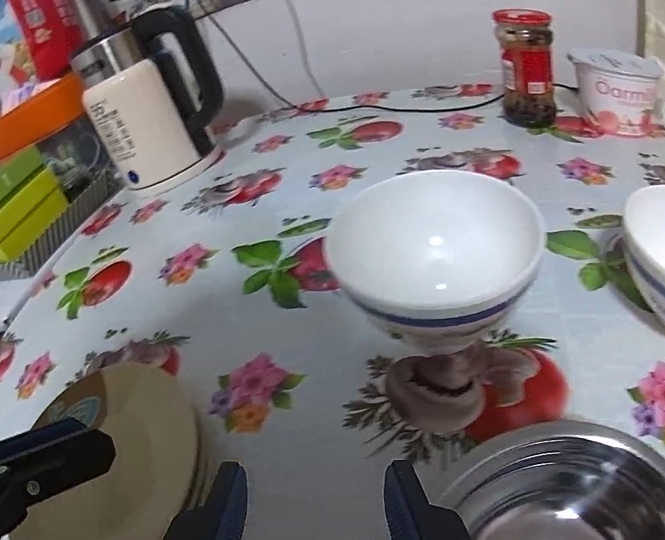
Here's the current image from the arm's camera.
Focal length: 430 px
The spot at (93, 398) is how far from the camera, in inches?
Approx. 9.5 inches.
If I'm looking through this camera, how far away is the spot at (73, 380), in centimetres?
Approx. 30.6 centimetres.
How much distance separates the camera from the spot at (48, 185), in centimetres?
Approx. 56.0 centimetres.
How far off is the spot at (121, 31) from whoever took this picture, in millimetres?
Approx. 435 millimetres.
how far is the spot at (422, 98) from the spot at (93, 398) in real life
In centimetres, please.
Approx. 54.1 centimetres.
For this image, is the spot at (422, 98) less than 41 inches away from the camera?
Yes.
